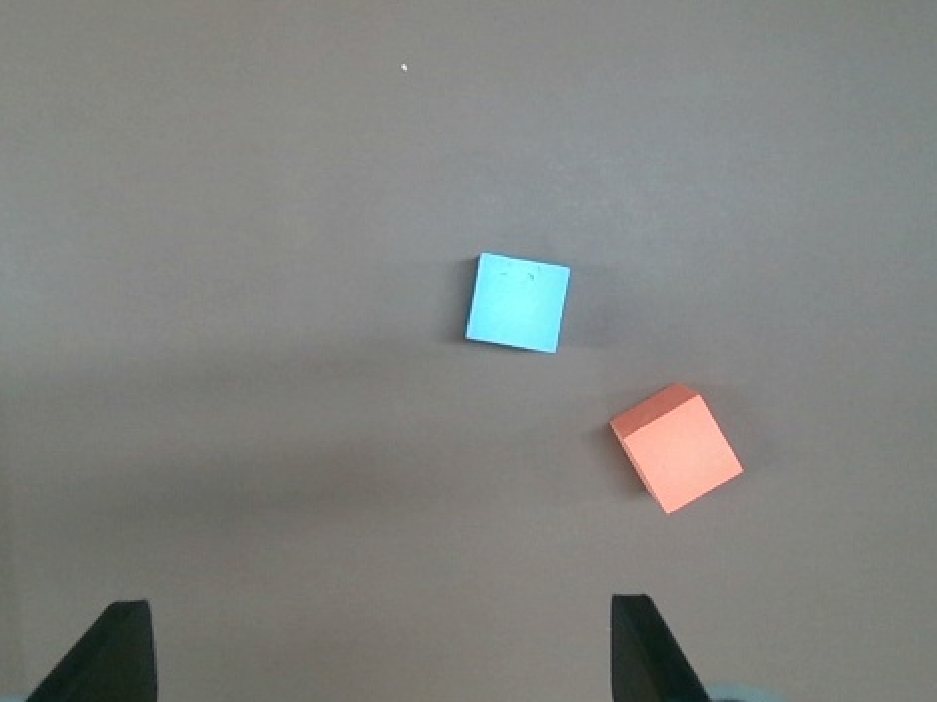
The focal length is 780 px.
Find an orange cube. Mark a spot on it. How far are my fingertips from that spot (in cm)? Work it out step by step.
Where the fingertips would meet: pixel (383, 610), depth ≈ 16.4 cm
Orange cube: pixel (677, 446), depth ≈ 52.7 cm
Forward = object depth - fingertip depth = 52.7 - 16.4 = 36.3 cm
Right of the fingertips ≈ 17.6 cm
Down from the fingertips ≈ 2.1 cm
Distance = √(forward² + right² + down²) = √(36.3² + 17.6² + 2.1²) = 40.4 cm
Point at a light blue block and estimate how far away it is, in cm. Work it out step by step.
Pixel: (516, 309)
Edges: (474, 295), (563, 311)
Size in the image = √((563 - 474)² + (311 - 295)²) = 90 px
Real size ≈ 6.1 cm
Distance = focal length · real size / size in the image = 780 · 6.1 / 90 = 52.9 cm
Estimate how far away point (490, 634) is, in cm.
60.0
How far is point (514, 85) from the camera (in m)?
0.570
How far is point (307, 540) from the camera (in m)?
0.598
